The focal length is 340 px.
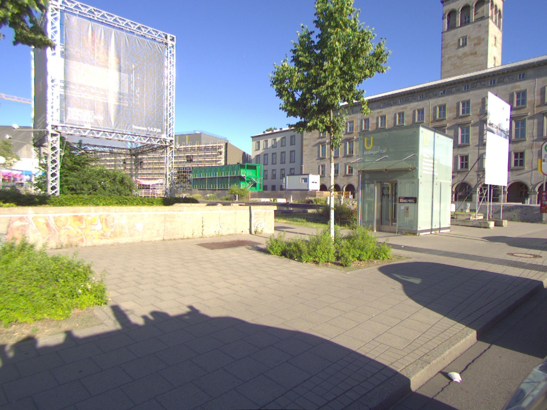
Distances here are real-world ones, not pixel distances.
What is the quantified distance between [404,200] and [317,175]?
5060 cm

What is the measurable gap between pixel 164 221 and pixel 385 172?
9397mm

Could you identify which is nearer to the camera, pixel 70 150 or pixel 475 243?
pixel 475 243

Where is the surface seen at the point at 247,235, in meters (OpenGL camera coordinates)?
(-0.83, -0.92, -10.68)

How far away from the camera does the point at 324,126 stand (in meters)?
7.91

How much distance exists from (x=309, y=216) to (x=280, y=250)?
36.6 ft

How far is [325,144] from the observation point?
73361mm

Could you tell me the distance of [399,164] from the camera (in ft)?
45.2

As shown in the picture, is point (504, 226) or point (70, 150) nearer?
point (70, 150)

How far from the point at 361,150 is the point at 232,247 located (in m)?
8.96

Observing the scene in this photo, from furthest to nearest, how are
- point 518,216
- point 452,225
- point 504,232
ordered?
point 518,216 > point 452,225 > point 504,232

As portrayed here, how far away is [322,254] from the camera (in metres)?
7.23

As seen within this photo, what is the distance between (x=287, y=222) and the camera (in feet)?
54.1

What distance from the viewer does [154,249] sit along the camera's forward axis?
7844mm

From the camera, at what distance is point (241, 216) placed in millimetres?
11228

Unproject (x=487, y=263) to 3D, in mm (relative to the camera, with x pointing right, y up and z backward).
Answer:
(4764, -1253, -7609)

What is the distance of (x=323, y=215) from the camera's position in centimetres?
1908

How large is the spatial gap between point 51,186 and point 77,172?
116 centimetres

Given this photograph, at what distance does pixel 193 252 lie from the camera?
7766 millimetres

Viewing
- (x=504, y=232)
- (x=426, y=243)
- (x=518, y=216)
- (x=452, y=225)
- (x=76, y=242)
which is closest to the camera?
(x=76, y=242)

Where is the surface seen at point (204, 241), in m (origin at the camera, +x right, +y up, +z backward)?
(-1.89, -0.95, -9.34)

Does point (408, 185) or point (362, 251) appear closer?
point (362, 251)

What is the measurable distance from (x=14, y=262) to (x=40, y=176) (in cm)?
1336
